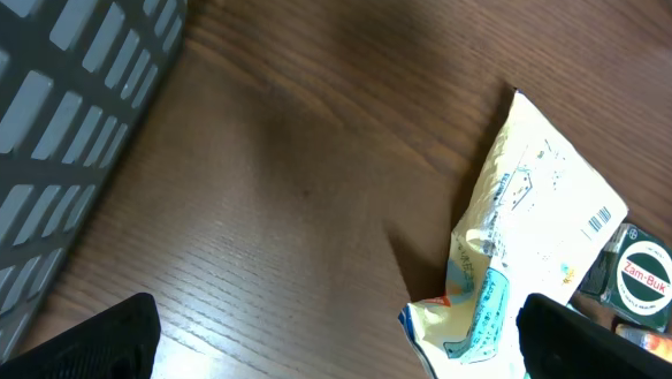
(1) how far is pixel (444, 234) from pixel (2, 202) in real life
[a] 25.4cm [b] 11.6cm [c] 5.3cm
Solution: [a] 25.4cm
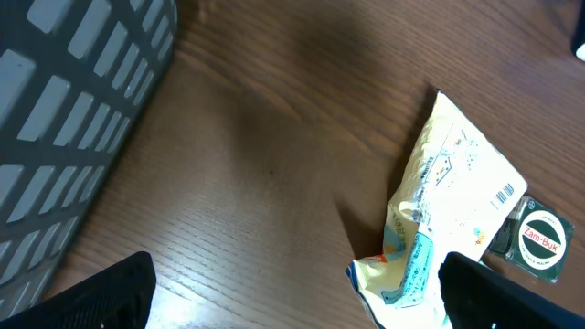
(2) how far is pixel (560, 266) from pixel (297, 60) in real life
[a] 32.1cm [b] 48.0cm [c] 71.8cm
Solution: [a] 32.1cm
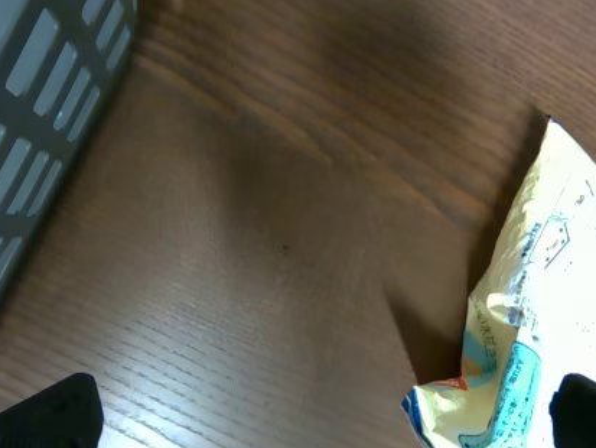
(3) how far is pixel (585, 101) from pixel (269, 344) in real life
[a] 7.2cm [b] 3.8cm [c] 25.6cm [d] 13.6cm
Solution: [c] 25.6cm
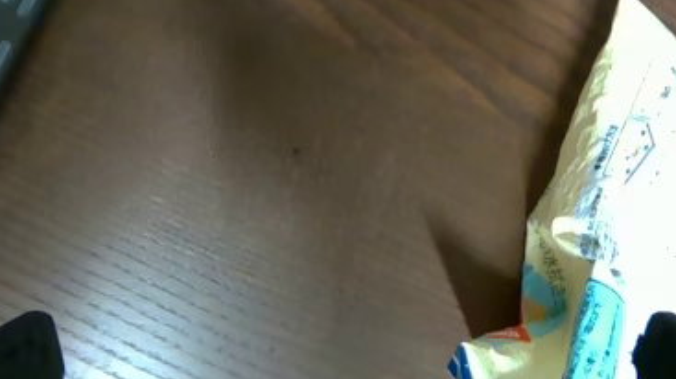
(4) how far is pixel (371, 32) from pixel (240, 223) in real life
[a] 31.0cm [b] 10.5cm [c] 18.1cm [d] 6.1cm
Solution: [b] 10.5cm
